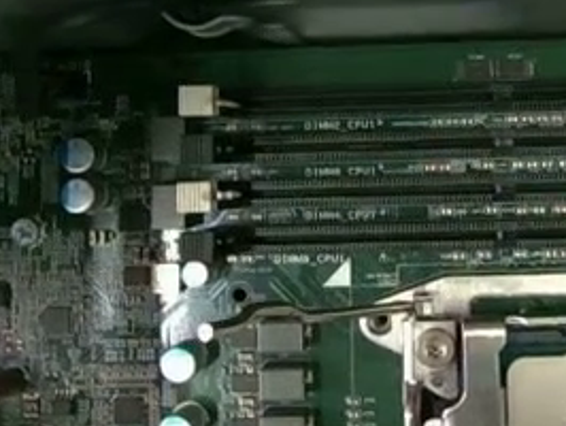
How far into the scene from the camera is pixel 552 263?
184 mm

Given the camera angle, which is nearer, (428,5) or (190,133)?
(428,5)

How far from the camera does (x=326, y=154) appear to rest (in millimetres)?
193

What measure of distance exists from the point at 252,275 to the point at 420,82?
5.9 centimetres

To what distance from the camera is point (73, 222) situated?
208 millimetres

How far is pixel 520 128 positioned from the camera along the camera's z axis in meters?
0.184

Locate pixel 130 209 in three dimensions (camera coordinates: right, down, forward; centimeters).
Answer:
(-3.4, -0.1, 20.4)

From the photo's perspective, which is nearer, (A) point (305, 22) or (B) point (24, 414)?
(A) point (305, 22)

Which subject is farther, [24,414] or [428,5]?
[24,414]

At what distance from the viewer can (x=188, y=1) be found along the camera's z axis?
165mm

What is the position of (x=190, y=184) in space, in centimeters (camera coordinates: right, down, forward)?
(-1.9, -0.6, 18.1)

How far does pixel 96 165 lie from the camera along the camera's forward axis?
0.204 metres

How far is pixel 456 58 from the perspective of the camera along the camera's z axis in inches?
7.33

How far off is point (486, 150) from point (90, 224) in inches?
3.68

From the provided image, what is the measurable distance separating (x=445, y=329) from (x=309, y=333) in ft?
0.103

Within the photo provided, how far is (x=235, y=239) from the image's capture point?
0.197 m

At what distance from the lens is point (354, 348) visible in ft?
0.641

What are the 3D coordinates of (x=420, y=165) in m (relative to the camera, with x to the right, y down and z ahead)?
(0.031, -0.011, 0.189)

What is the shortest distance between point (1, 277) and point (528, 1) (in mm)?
137

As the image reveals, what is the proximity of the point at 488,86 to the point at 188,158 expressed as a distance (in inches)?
2.67

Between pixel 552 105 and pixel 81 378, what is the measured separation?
0.125 meters
